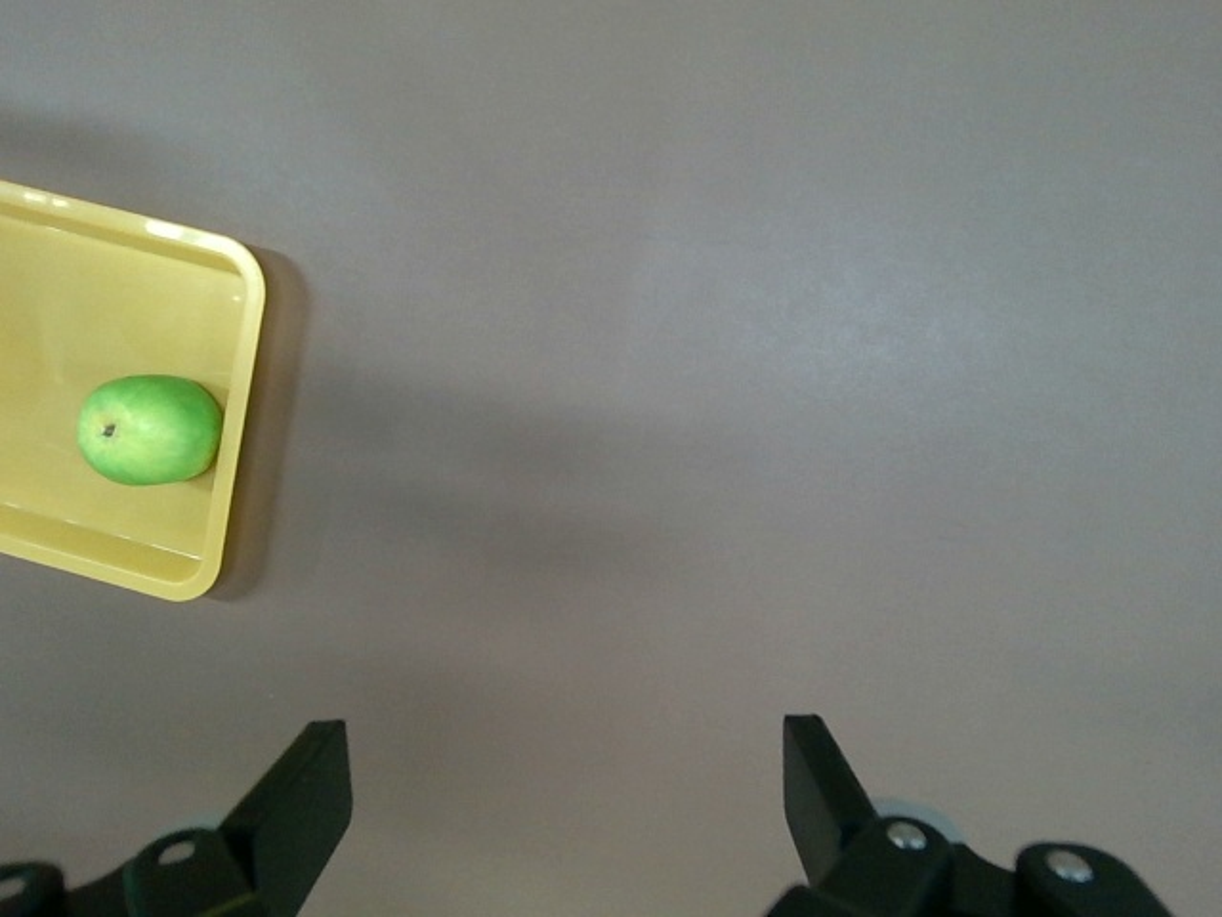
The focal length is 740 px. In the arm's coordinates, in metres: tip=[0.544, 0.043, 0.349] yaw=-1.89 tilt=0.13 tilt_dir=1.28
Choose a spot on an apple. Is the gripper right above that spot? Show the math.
Apple: at (146, 428)
Going straight down, the gripper lands at: (662, 487)
Gap right in the image ≈ -0.331 m
Gap up in the image ≈ 0.046 m
Image right, in the arm's axes = (cos(yaw), sin(yaw)) = (cos(-1.89), sin(-1.89)) = (-0.314, -0.949)
Image up, in the arm's axes = (-sin(yaw), cos(yaw)) = (0.949, -0.314)
Move = gap right * image right + gap up * image up = -0.331 * (-0.314, -0.949) + 0.046 * (0.949, -0.314) = (0.148, 0.300) m
Target = tip + move = (0.544, 0.043) + (0.148, 0.300) = (0.692, 0.343) m
Distance to move = sqrt(0.148^2 + 0.300^2) = 0.335 m
Lined up (within 0.02 m)? 0.335 >= 0.02, so no
